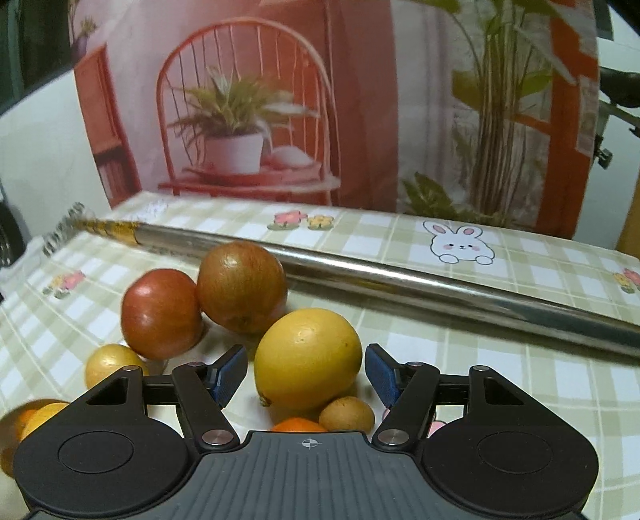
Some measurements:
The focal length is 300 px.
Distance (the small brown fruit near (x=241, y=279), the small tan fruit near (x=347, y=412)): 0.10 m
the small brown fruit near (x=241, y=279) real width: 0.06 m
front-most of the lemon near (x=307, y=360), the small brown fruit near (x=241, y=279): the lemon
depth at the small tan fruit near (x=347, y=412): 0.14 m
